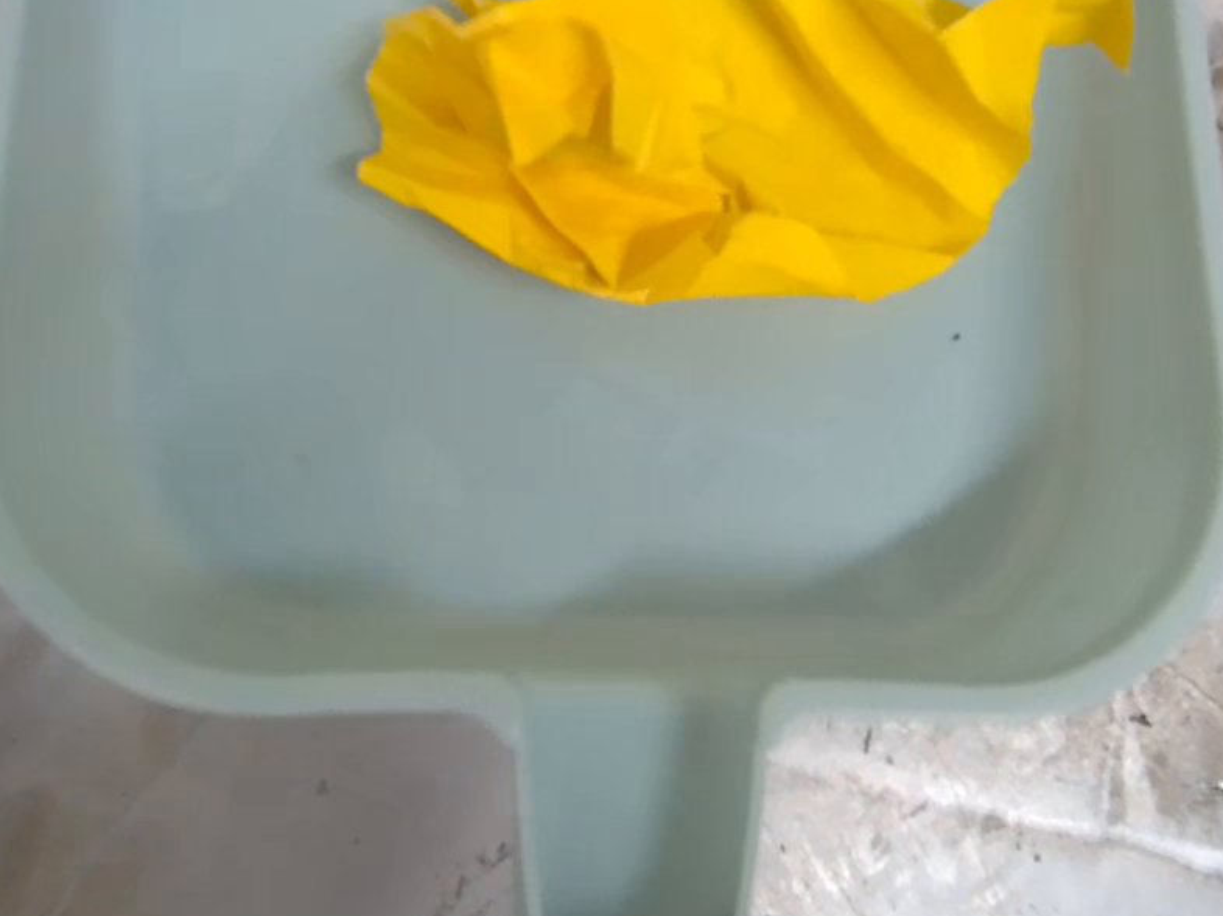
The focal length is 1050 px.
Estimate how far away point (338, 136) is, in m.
0.12
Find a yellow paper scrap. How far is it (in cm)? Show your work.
Position in the image: (671, 143)
Edges: (381, 149), (1031, 127)
Size in pixels = √((1031 − 381)² + (149 − 127)²) = 650 px
Physical size ≈ 7.4 cm
Depth = focal length × physical size / size in pixels = 1050 × 7.4 / 650 = 12.0 cm
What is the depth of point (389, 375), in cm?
11.8
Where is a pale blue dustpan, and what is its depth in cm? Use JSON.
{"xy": [339, 475], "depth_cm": 11.5}
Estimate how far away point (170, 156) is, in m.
0.12
